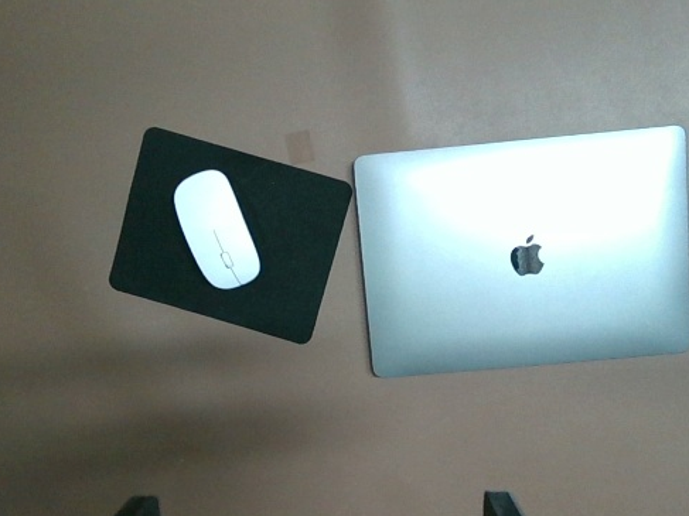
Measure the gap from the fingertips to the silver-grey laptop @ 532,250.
About 40.2 centimetres.

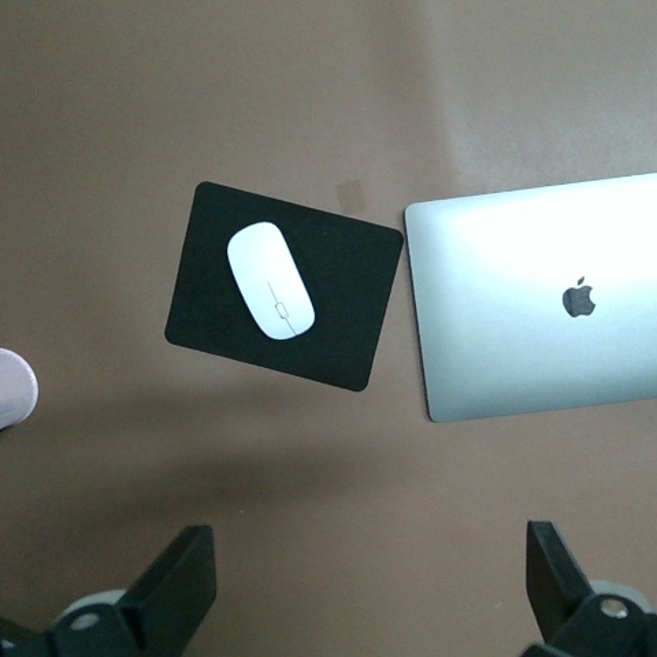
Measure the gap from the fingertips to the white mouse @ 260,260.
About 37.4 centimetres.

